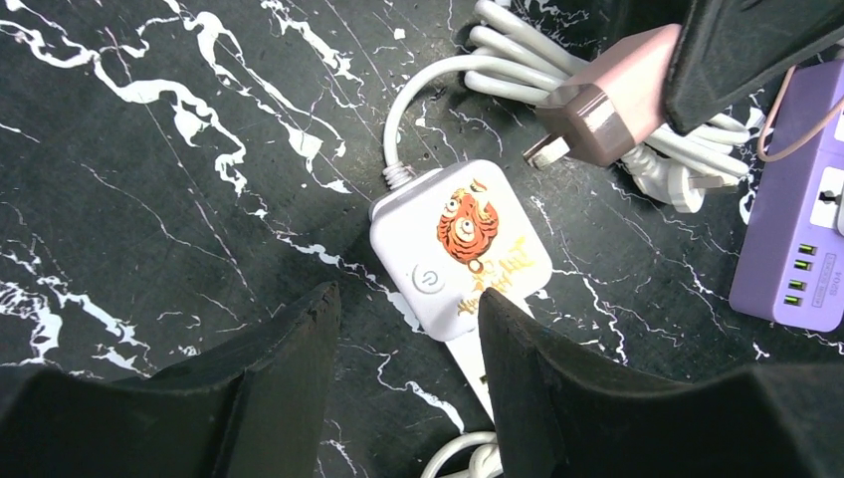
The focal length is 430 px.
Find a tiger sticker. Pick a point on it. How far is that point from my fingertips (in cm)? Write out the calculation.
Where the fingertips would meet: pixel (407, 294), depth ≈ 14.9 cm
Tiger sticker: pixel (467, 229), depth ≈ 16.0 cm
Ahead = object depth - fingertip depth = 16.0 - 14.9 = 1.1 cm
Right of the fingertips ≈ 2.2 cm
Down from the fingertips ≈ -2.3 cm
Straight-line distance = sqrt(ahead^2 + right^2 + down^2) = sqrt(1.1^2 + 2.2^2 + (-2.3)^2) = 3.4 cm
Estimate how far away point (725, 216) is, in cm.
27.4
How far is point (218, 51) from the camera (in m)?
0.226
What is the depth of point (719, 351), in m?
0.285
